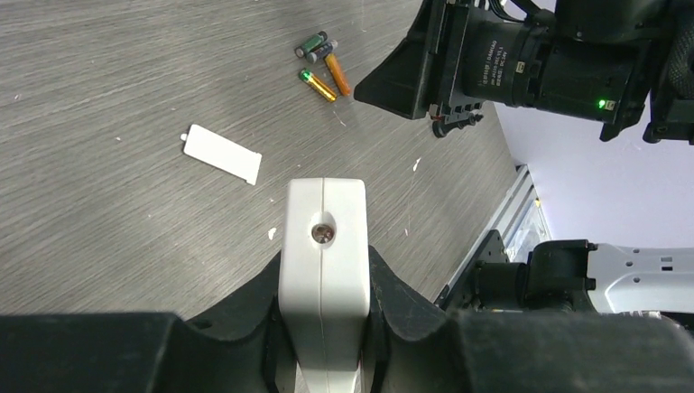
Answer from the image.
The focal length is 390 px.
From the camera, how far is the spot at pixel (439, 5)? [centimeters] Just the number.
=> 28.2
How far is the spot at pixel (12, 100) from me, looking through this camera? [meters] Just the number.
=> 0.209
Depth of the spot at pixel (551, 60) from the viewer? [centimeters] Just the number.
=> 26.0
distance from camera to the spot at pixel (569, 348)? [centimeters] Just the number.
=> 3.3
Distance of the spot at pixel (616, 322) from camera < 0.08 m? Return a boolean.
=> true
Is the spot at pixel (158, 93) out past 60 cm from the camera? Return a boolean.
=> false
